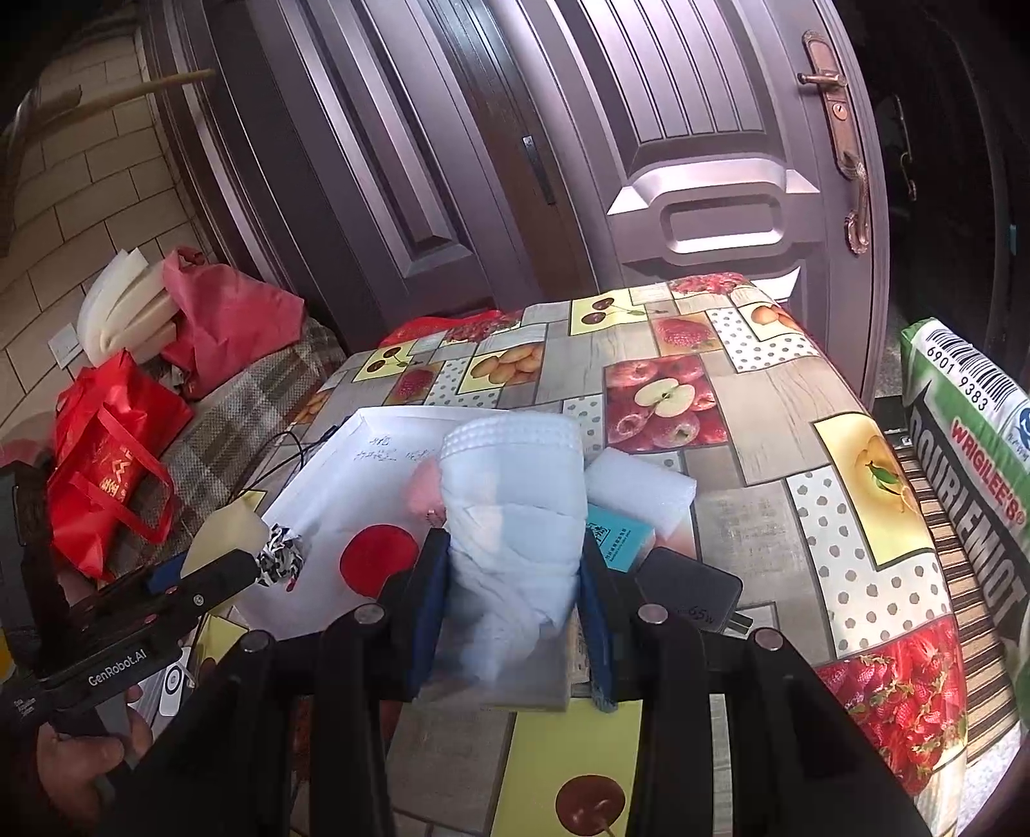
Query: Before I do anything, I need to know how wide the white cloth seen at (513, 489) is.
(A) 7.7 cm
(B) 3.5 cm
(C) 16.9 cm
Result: (B) 3.5 cm
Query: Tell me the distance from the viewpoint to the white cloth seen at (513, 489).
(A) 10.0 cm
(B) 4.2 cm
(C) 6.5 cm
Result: (A) 10.0 cm
